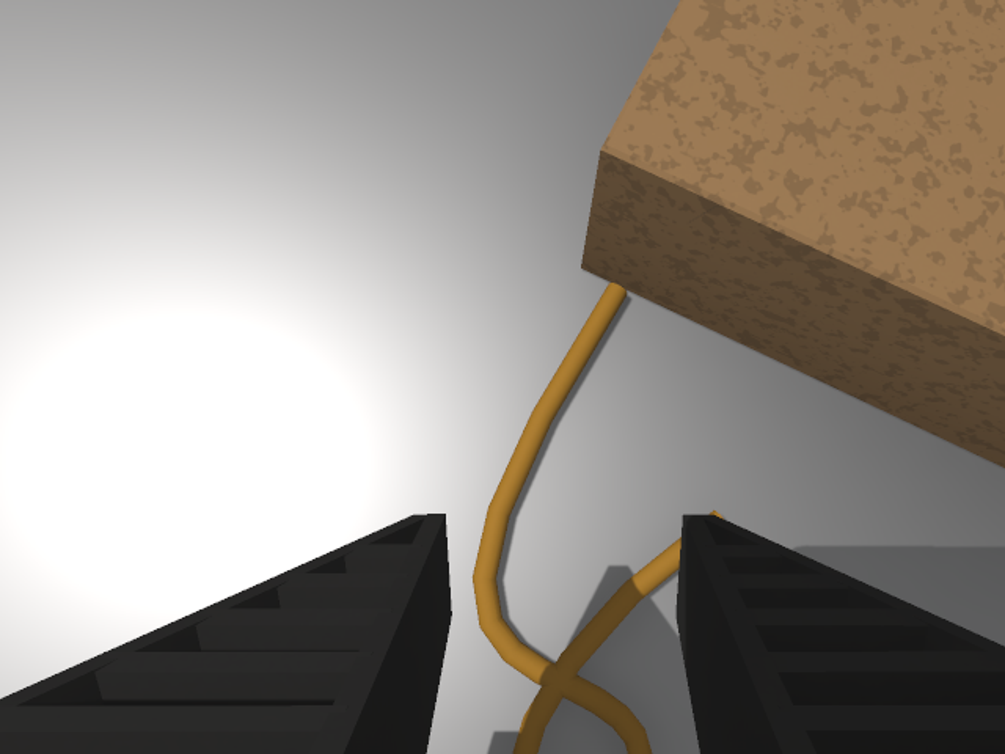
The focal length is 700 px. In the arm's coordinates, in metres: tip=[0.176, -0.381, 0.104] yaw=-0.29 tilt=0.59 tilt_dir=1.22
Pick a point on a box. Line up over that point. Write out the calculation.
Box: pixel (953, 220)
Going straight down, the gripper lands at: (552, 558)
Gap right in the picture ≈ 0.064 m
Gap up in the picture ≈ 0.054 m
Picture right, in the arm's axes = (cos(yaw), sin(yaw)) = (cos(-0.29), sin(-0.29)) = (0.958, -0.286)
Picture up, in the arm's axes = (-sin(yaw), cos(yaw)) = (0.286, 0.958)
Move = gap right × picture right + gap up × picture up = 0.064 × (0.958, -0.286) + 0.054 × (0.286, 0.958) = (0.077, 0.033) m
Goal = tip + move = (0.176, -0.381) + (0.077, 0.033) = (0.253, -0.348) m
Distance to move = √(0.077² + 0.033²) = 0.084 m
Lined up already (within 0.02 m)? 0.084 ≥ 0.02, so no
